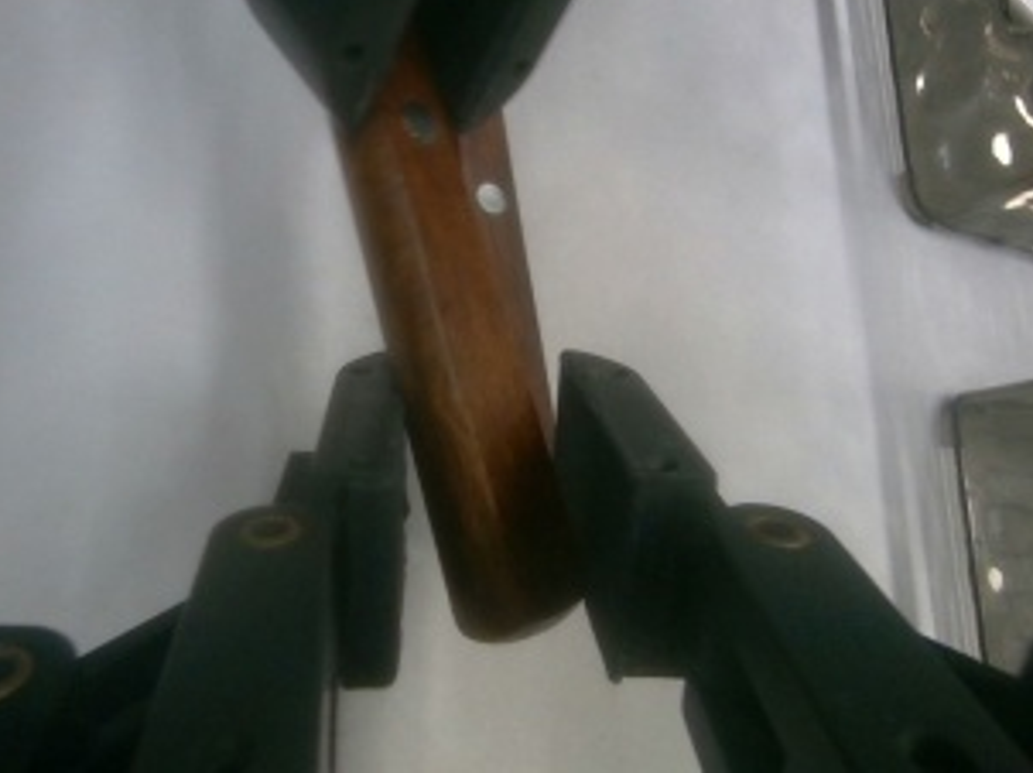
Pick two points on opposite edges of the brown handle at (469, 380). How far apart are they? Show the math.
Real size ≈ 7.3 cm
Endpoints: (404, 53), (520, 634)
Size in pixels = √((520 - 404)² + (634 - 53)²) = 592 px
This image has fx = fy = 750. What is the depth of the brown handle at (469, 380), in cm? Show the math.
Depth = focal length × real size / size in pixels = 750 × 7.3 / 592 = 9.2 cm
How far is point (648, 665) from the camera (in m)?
0.074
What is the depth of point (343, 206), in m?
0.136
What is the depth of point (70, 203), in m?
0.117
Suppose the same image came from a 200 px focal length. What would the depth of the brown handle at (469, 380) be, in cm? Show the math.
Depth = focal length × real size / size in pixels = 200 × 7.3 / 592 = 2.5 cm
